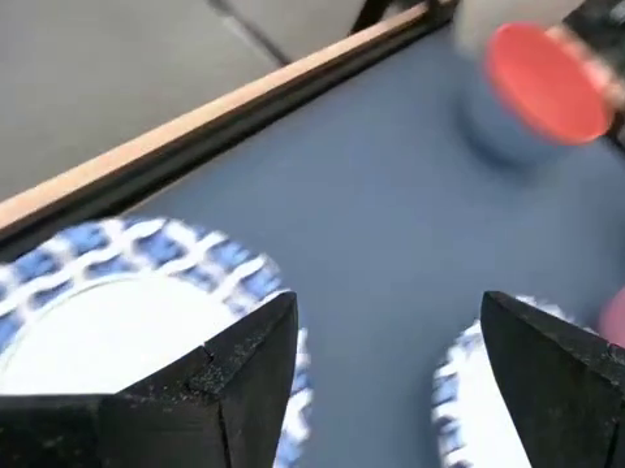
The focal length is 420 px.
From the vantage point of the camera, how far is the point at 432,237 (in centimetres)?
38.7

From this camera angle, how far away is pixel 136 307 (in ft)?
0.864

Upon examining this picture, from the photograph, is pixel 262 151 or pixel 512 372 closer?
pixel 512 372

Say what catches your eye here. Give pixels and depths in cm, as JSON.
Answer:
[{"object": "red bowl", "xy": [547, 81], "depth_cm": 47.1}, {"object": "blue-rimmed bowl", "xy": [90, 312], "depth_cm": 25.3}]

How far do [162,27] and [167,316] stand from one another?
1438 mm

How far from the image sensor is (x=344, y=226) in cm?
35.9

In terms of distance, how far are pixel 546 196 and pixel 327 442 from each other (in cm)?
38.3

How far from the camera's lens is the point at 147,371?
255mm

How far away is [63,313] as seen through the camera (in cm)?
24.6

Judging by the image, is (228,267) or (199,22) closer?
(228,267)

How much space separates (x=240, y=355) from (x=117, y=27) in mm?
1581

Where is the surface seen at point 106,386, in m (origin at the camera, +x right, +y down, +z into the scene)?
(-0.115, 0.086, 0.245)

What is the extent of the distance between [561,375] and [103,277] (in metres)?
0.247

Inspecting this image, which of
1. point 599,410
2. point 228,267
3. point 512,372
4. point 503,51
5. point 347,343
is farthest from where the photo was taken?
point 503,51

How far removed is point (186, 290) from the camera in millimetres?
272

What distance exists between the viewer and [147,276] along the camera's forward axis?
0.871 feet

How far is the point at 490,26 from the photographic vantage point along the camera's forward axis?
497 millimetres

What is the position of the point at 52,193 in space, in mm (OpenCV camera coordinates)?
(-159, -25, 274)
